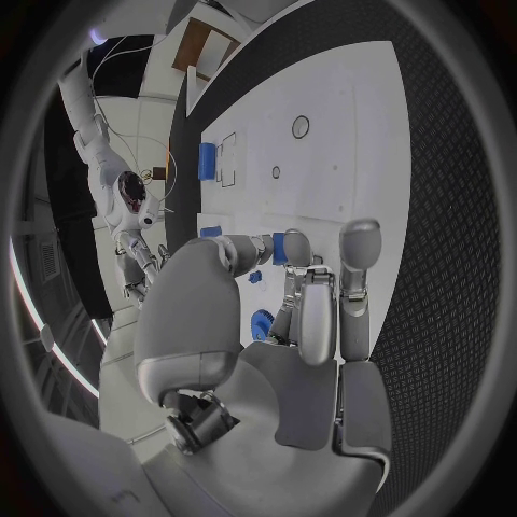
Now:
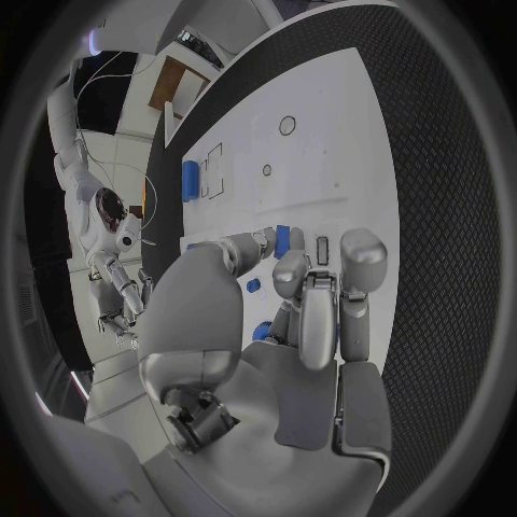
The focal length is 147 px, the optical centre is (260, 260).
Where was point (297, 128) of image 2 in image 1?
[310, 132]
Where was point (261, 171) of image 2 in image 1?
[270, 172]
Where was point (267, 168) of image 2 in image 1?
[276, 170]
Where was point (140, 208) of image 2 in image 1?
[164, 170]
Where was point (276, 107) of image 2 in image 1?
[291, 101]
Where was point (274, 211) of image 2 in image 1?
[279, 216]
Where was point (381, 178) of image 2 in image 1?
[391, 214]
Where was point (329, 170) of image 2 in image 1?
[336, 190]
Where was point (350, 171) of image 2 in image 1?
[358, 197]
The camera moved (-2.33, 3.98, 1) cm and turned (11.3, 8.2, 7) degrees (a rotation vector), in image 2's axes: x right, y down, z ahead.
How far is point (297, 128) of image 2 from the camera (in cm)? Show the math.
Match in image 1: (310, 132)
Lens distortion: too large to triangulate
Estimated depth ≈ 14.7 cm
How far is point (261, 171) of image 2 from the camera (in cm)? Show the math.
Match in image 1: (270, 172)
Lens distortion: too large to triangulate
Estimated depth ≈ 18.3 cm
